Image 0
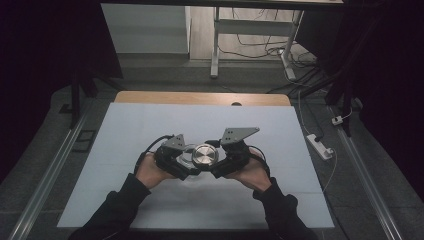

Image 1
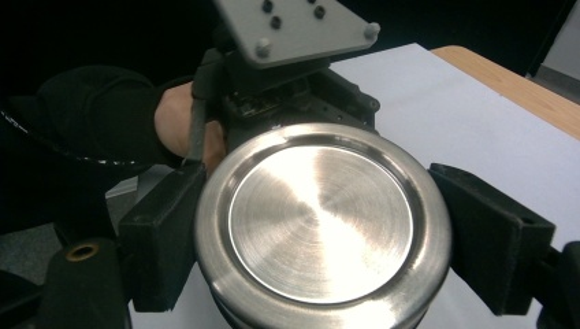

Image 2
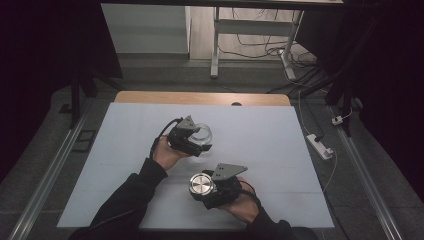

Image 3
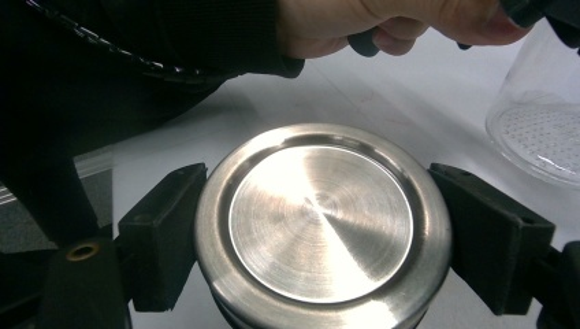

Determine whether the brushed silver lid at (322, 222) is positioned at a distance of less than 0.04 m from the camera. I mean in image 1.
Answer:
no
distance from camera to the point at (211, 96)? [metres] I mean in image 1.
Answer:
0.143
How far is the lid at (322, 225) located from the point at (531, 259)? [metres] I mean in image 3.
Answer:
0.046
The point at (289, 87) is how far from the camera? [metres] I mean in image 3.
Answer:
0.283
